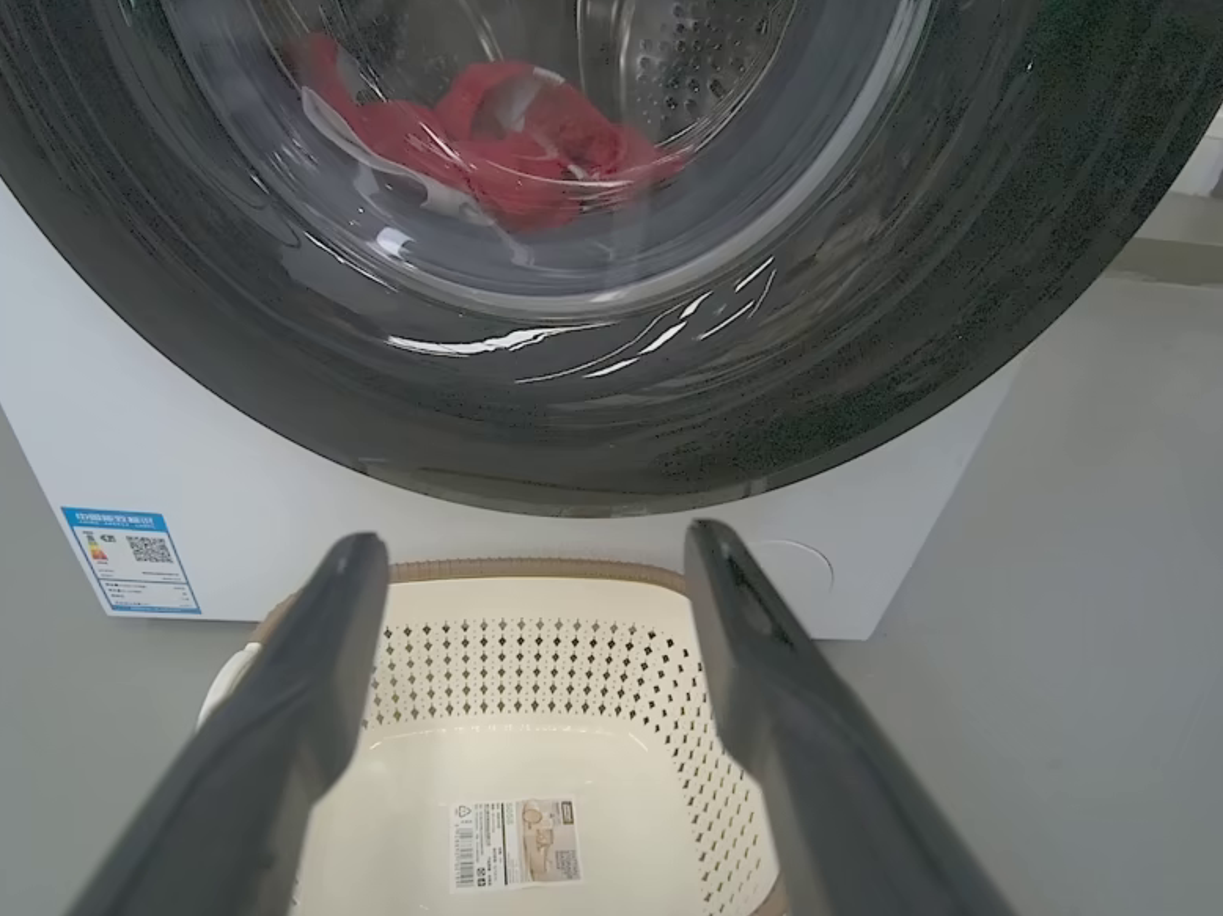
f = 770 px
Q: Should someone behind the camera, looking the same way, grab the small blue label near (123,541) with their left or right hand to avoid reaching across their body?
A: left
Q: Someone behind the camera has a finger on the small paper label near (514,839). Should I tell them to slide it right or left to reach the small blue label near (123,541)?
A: left
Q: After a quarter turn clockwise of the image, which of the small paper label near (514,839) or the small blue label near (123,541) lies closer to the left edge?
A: the small paper label
